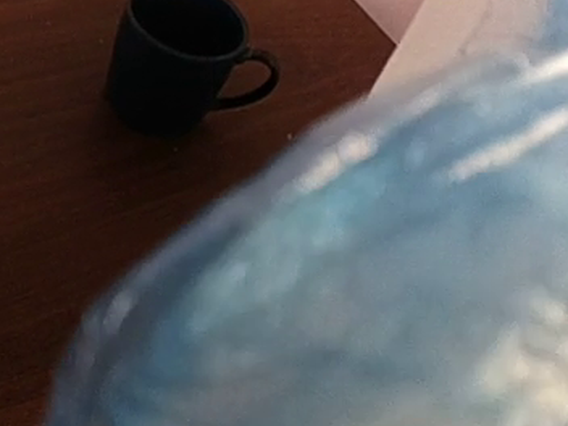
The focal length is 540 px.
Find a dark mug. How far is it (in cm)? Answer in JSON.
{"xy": [160, 66], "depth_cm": 34.6}
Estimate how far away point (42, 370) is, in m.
0.276
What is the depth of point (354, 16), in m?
0.622
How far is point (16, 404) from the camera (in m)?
0.260
